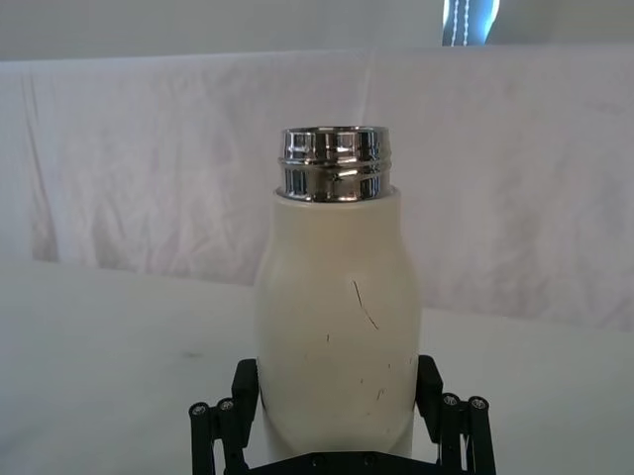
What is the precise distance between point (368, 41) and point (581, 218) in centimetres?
46.7

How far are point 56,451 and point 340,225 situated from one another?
0.293 m

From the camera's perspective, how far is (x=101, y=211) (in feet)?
2.118

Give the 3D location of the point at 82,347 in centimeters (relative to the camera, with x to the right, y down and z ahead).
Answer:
(-24.7, 10.9, 40.2)

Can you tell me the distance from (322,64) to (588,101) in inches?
12.27

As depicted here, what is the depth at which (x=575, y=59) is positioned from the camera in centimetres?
42.8

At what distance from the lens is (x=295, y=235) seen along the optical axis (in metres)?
0.130

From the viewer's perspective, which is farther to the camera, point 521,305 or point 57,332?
point 521,305

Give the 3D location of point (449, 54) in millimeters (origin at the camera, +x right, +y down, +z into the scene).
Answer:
(151, -223, 456)

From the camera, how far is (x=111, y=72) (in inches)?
22.40

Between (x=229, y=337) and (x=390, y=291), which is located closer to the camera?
(x=390, y=291)

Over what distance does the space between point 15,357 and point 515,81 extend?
2.013ft

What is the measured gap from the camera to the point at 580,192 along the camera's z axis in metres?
0.464

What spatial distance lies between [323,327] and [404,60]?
1.408ft

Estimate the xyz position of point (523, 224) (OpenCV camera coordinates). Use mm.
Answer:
(256, -25, 489)

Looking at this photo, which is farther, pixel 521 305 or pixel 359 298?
pixel 521 305

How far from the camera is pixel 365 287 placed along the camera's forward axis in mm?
130

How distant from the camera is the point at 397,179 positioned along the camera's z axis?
0.509m

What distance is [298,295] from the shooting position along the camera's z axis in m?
0.132

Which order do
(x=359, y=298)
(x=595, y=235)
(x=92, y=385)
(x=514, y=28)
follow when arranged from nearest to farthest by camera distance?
(x=359, y=298), (x=92, y=385), (x=595, y=235), (x=514, y=28)

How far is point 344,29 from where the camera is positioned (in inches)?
27.81

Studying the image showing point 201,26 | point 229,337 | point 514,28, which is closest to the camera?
point 229,337

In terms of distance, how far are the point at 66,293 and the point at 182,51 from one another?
547 mm
